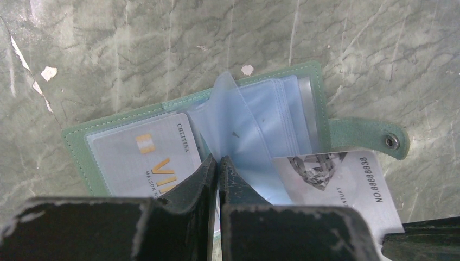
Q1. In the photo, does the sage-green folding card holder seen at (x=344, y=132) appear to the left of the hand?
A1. No

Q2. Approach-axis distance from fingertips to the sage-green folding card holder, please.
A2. About 2.3cm

